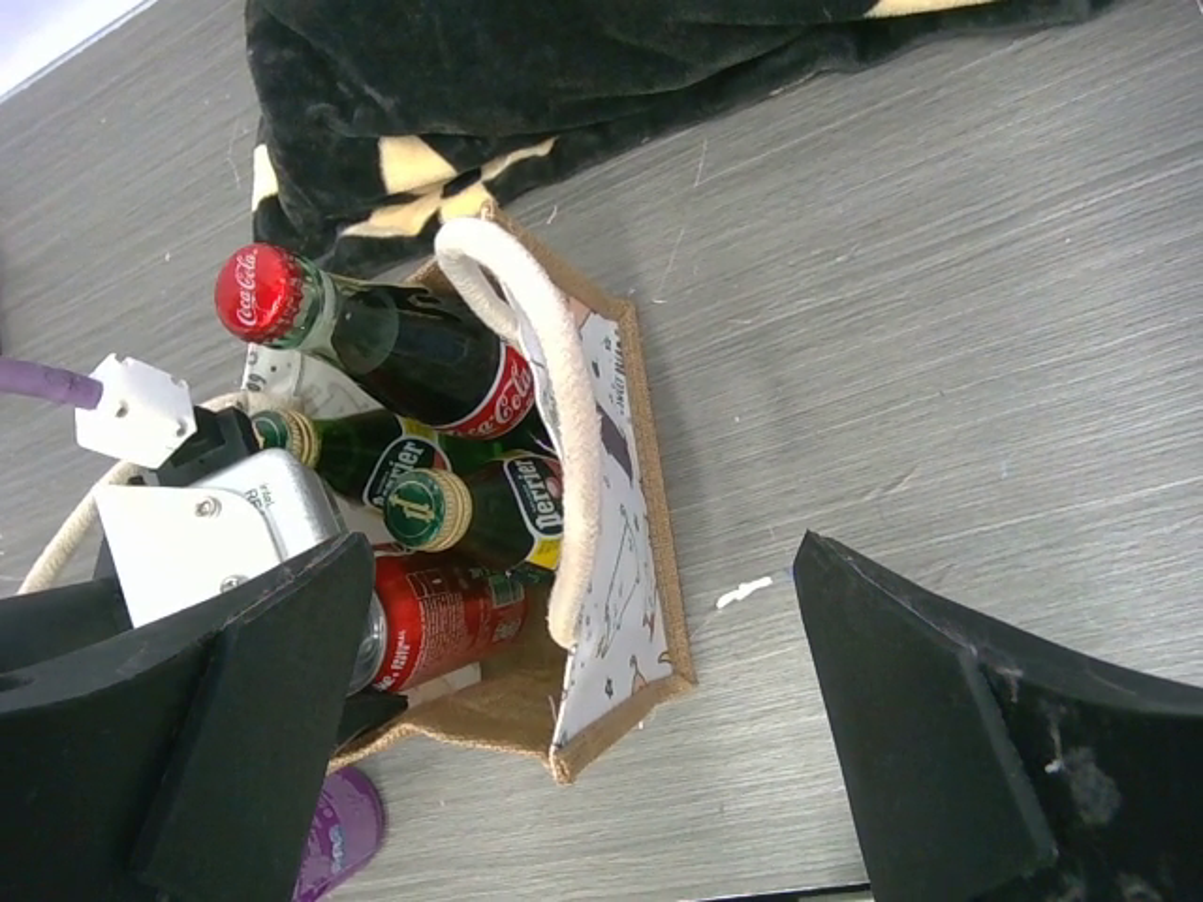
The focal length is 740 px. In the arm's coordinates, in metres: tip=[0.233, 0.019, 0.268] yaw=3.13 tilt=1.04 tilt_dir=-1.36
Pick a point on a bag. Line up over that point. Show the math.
Bag: at (578, 681)
Spot straight below the gripper: (756, 549)
Gap right in the image ≈ -0.043 m
Gap up in the image ≈ -0.047 m
Image right, in the arm's axes = (cos(yaw), sin(yaw)) = (cos(3.13), sin(3.13)) = (-1.000, 0.012)
Image up, in the arm's axes = (-sin(yaw), cos(yaw)) = (-0.012, -1.000)
Move = gap right * image right + gap up * image up = -0.043 * (-1.000, 0.012) + (-0.047) * (-0.012, -1.000) = (0.044, 0.046) m
New position = tip + move = (0.233, 0.019) + (0.044, 0.046) = (0.277, 0.065) m
Length of the move = sqrt(0.044^2 + 0.046^2) = 0.064 m
Lined up to begin with (within 0.02 m)? 0.064 >= 0.02, so no
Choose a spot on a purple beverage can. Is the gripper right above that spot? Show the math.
Purple beverage can: at (348, 822)
Spot straight below the gripper: (756, 549)
Gap right in the image ≈ -0.233 m
Gap up in the image ≈ -0.157 m
Image right, in the arm's axes = (cos(yaw), sin(yaw)) = (cos(3.13), sin(3.13)) = (-1.000, 0.012)
Image up, in the arm's axes = (-sin(yaw), cos(yaw)) = (-0.012, -1.000)
Move = gap right * image right + gap up * image up = -0.233 * (-1.000, 0.012) + (-0.157) * (-0.012, -1.000) = (0.235, 0.154) m
New position = tip + move = (0.233, 0.019) + (0.235, 0.154) = (0.468, 0.173) m
Length of the move = sqrt(0.235^2 + 0.154^2) = 0.281 m
Lined up (within 0.02 m)? 0.281 >= 0.02, so no
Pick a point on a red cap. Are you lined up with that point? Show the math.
Red cap: at (260, 280)
Spot straight below the gripper: (756, 549)
Gap right in the image ≈ -0.097 m
Gap up in the image ≈ 0.072 m
Image right, in the arm's axes = (cos(yaw), sin(yaw)) = (cos(3.13), sin(3.13)) = (-1.000, 0.012)
Image up, in the arm's axes = (-sin(yaw), cos(yaw)) = (-0.012, -1.000)
Move = gap right * image right + gap up * image up = -0.097 * (-1.000, 0.012) + 0.072 * (-0.012, -1.000) = (0.096, -0.073) m
New position = tip + move = (0.233, 0.019) + (0.096, -0.073) = (0.329, -0.054) m
Length of the move = sqrt(0.096^2 + (-0.073)^2) = 0.121 m
Lined up (within 0.02 m)? 0.121 >= 0.02, so no
